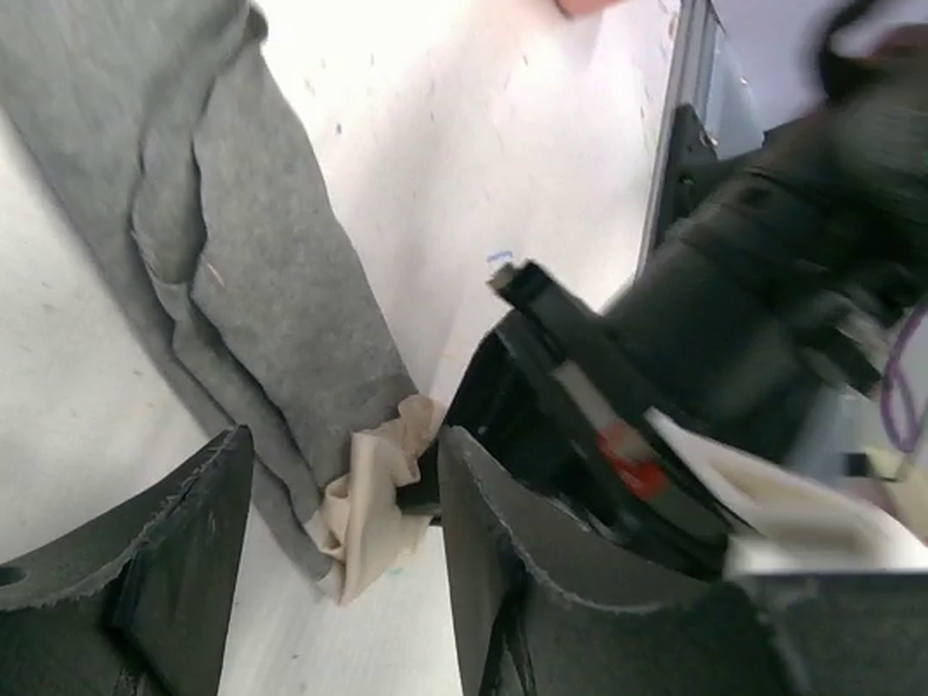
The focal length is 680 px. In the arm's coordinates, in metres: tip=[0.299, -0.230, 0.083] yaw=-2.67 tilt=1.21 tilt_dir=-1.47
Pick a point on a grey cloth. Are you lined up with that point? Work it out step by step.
Grey cloth: pixel (115, 40)
Spot straight below the gripper: (180, 445)
Gap right in the image ≈ -0.031 m
Gap up in the image ≈ 0.121 m
Image right, in the arm's axes = (cos(yaw), sin(yaw)) = (cos(-2.67), sin(-2.67)) = (-0.891, -0.454)
Image up, in the arm's axes = (-sin(yaw), cos(yaw)) = (0.454, -0.891)
Move = gap right · image right + gap up · image up = -0.031 · (-0.891, -0.454) + 0.121 · (0.454, -0.891) = (0.083, -0.094) m
Target = tip + move = (0.299, -0.230) + (0.083, -0.094) = (0.382, -0.324) m
Distance to move = √(0.083² + (-0.094)²) = 0.125 m
Lined up (within 0.02 m)? 0.125 ≥ 0.02, so no
